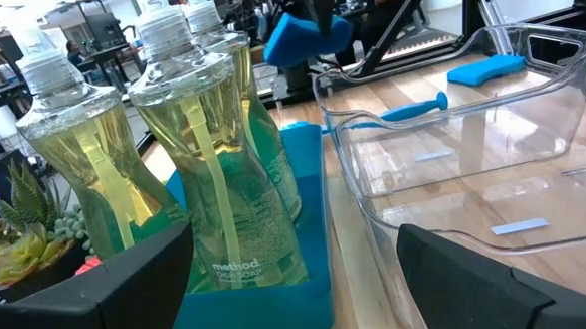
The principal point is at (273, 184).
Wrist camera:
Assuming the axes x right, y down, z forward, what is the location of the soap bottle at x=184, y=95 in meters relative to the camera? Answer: (-0.045, -0.046, 0.167)
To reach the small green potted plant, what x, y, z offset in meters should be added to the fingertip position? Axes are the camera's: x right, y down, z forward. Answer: (-0.256, 0.035, 0.226)
